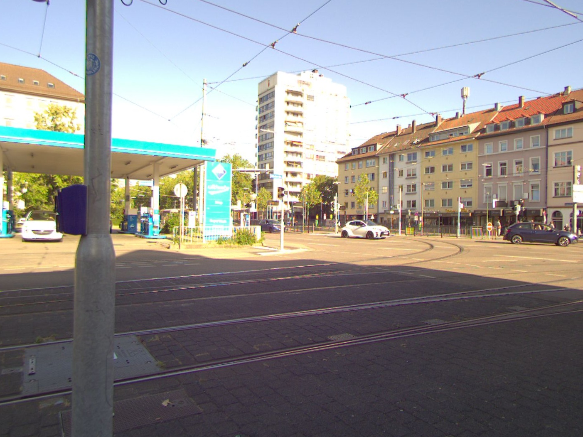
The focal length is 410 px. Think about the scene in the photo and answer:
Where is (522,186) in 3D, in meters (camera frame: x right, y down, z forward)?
(32.23, -4.26, 58.88)

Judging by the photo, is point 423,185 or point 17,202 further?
point 423,185

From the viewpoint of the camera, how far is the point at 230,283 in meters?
8.08

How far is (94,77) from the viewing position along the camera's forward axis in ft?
5.12

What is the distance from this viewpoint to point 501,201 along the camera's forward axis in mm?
60790

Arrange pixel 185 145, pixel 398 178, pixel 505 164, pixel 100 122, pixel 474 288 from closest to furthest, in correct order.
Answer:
1. pixel 100 122
2. pixel 474 288
3. pixel 185 145
4. pixel 505 164
5. pixel 398 178

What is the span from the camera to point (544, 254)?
1634 cm

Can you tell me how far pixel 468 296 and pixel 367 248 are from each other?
1185 cm

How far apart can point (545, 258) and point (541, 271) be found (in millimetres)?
4344

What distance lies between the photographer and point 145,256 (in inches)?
566

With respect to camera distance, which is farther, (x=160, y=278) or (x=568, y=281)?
(x=568, y=281)

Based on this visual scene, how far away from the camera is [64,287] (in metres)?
7.39

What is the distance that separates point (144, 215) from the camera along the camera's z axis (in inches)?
1019

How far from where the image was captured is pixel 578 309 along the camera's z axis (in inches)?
261

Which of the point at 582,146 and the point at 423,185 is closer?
the point at 582,146

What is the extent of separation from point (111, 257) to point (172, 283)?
6827mm

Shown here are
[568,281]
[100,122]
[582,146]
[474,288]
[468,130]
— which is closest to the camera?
[100,122]

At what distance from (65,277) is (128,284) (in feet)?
6.43

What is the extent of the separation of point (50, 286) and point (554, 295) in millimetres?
9233

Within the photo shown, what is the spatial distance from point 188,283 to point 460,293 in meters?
5.25

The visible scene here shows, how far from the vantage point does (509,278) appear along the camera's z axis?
959 cm

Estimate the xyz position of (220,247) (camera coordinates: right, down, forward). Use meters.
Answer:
(-3.10, 1.21, 17.68)

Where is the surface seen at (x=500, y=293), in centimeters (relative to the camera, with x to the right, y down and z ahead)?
(387, 135, 780)
